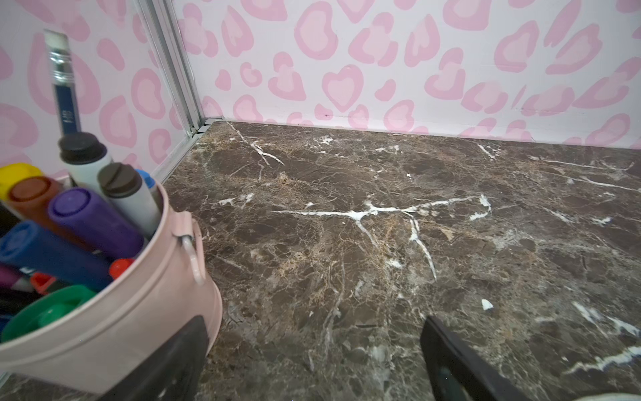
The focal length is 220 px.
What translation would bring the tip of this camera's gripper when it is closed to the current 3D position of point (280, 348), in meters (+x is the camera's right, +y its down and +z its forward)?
(-0.024, 0.057, 0.082)

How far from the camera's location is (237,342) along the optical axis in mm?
178

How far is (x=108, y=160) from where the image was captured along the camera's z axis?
4.08 inches

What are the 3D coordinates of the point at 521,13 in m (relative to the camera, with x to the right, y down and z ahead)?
(0.303, -0.251, 0.324)

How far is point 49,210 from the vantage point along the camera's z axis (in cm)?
8.2

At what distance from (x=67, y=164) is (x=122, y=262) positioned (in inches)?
1.77

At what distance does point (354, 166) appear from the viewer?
338 millimetres

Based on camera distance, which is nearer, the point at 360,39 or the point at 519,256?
the point at 519,256

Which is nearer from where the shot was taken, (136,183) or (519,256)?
(136,183)

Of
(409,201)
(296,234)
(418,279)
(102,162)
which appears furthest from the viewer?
(409,201)

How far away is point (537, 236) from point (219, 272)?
13.77 inches

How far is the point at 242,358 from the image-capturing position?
171 millimetres

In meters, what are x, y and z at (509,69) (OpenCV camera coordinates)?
(0.324, -0.200, 0.368)

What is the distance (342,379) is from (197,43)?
483 millimetres

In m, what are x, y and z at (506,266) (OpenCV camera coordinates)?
(0.198, 0.063, 0.228)

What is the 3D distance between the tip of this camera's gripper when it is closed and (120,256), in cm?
8.9

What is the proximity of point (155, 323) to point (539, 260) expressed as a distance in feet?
1.115

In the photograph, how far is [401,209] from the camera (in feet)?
0.918

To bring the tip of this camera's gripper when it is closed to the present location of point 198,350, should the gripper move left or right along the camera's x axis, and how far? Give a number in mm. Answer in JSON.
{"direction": "left", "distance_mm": 44}

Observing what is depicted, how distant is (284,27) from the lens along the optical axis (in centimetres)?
35.9

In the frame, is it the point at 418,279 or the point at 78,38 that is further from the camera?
the point at 78,38

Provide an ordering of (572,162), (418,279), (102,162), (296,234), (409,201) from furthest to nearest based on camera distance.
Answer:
1. (572,162)
2. (409,201)
3. (296,234)
4. (418,279)
5. (102,162)

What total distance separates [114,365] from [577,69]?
25.18 inches

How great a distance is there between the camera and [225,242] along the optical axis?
0.791 feet

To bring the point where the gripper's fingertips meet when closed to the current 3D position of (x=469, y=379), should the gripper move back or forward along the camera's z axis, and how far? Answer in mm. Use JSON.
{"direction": "back", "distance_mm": 28}

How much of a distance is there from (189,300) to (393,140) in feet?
1.216

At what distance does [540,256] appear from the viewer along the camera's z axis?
0.238 metres
